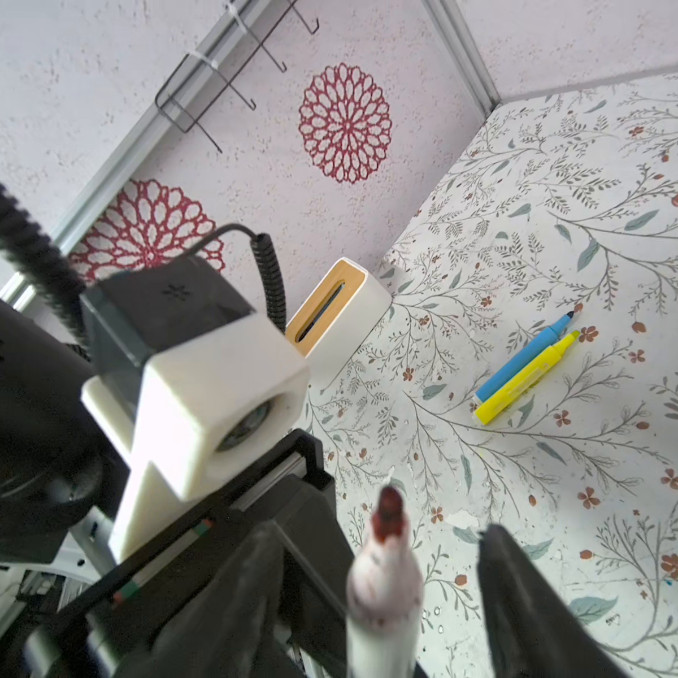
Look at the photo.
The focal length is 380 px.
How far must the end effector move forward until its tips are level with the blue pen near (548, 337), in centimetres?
About 25.4 centimetres along the axis.
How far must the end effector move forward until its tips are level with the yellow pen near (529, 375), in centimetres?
About 23.4 centimetres along the axis.
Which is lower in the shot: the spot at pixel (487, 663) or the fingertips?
In the shot, the spot at pixel (487, 663) appears lower than the fingertips.
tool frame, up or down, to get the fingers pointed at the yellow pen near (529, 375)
It's down.
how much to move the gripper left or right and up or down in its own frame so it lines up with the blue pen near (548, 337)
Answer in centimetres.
The gripper should go 16.2 centimetres right and 8.0 centimetres down.
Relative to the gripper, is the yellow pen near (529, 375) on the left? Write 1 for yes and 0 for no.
0
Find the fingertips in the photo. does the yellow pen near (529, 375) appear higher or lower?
The yellow pen near (529, 375) is higher in the photo.
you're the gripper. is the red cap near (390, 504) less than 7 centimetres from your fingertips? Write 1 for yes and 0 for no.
1
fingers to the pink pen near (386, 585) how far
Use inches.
I'd put it at 1.1 inches.
